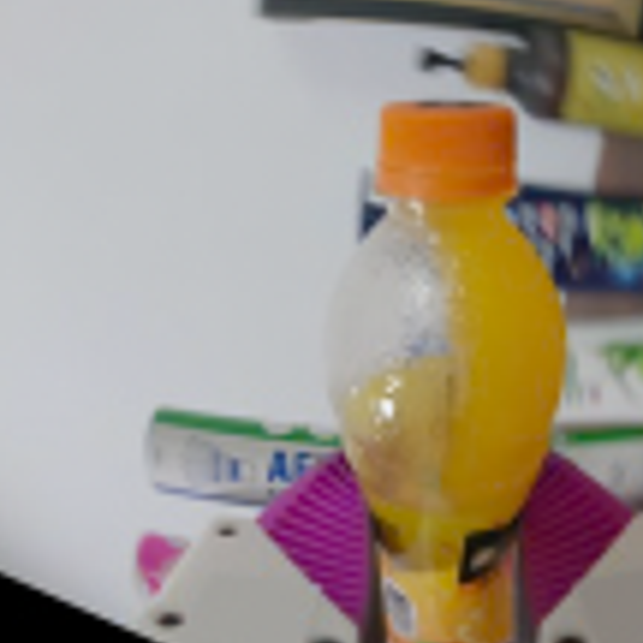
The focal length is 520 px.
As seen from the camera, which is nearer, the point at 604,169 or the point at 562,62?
the point at 562,62

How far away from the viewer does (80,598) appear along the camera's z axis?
119.7 cm

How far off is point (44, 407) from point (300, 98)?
651 millimetres

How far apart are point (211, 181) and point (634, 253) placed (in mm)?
426

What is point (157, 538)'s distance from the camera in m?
0.34

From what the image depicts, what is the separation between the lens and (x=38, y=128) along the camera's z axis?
1.765ft

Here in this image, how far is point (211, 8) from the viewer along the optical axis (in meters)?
0.45

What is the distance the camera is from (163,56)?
18.90 inches

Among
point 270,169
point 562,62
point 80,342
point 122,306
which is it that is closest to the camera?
point 562,62

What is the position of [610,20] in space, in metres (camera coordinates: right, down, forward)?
(0.230, -0.247, 0.328)

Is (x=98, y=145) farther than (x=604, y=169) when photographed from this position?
Yes

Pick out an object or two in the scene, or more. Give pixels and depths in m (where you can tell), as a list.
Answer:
- clear plastic bottle (443,354)
- flat box (253,449): 0.361 m
- table (14,175): 0.574 m

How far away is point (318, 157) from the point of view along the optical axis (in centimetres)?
52.1

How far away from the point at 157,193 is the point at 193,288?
4.79 inches

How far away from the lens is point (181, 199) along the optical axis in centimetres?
56.3

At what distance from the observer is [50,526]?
977mm

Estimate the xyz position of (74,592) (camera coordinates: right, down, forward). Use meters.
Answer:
(-0.745, 0.778, 1.169)

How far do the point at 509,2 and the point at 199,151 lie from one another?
34.7 centimetres
